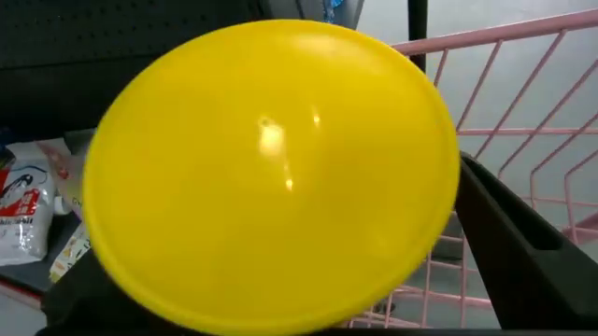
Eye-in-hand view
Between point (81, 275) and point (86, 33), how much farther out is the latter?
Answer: 30 centimeters
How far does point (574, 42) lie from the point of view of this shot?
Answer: 106 centimeters
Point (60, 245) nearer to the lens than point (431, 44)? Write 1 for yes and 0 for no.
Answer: 0
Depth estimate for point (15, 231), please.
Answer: 48 centimeters
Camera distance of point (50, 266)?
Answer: 46 centimeters
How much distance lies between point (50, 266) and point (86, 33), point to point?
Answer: 34 centimeters
